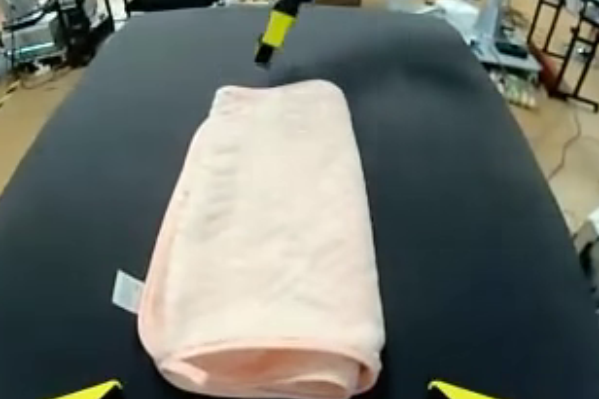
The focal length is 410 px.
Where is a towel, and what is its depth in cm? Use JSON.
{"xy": [259, 300], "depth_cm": 29.1}
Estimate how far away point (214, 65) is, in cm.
60.0
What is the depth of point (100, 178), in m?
0.452
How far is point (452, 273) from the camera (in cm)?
35.8
